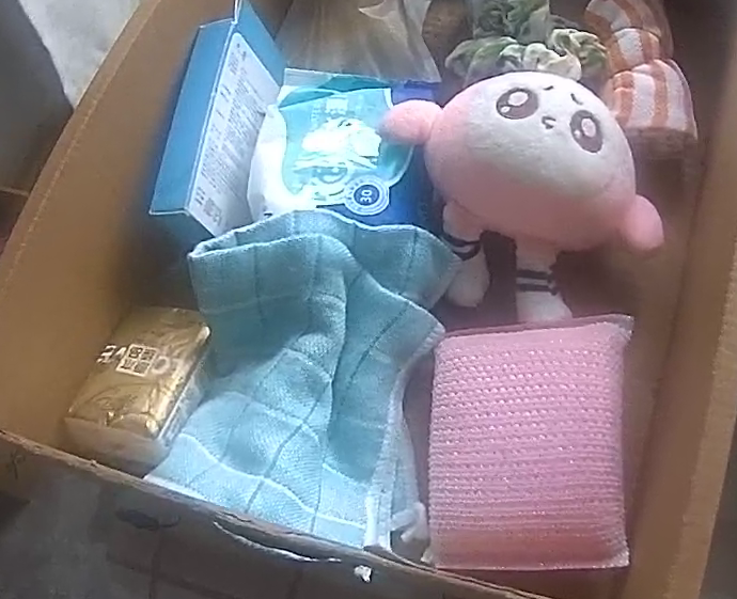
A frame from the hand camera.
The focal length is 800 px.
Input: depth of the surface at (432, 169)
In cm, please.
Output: About 35.9 centimeters.
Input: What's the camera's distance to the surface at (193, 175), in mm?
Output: Somewhere near 356 millimeters.
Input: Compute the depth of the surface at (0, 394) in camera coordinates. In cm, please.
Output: 30.8 centimeters.
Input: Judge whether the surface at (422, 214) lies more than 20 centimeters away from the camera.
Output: Yes.
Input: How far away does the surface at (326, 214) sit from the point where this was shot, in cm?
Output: Around 34.4 centimeters.
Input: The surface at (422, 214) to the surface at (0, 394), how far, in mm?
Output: Roughly 200 millimeters in a straight line.
